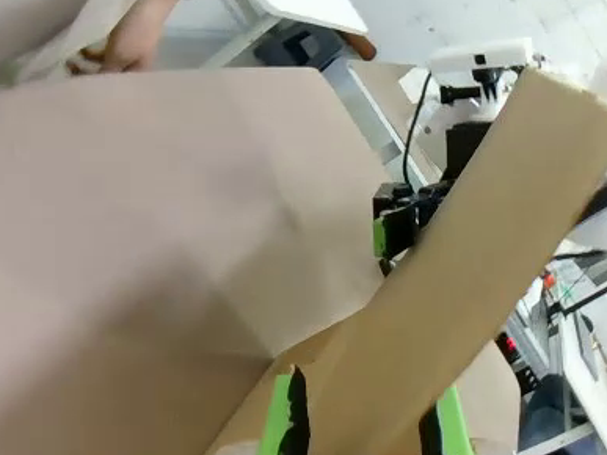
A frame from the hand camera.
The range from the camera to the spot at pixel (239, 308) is 404mm.
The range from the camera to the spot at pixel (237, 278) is 420mm.
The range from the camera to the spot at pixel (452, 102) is 432mm.
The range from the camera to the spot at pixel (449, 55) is 403mm.
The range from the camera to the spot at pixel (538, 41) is 2706mm.
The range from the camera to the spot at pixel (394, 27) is 2928mm.
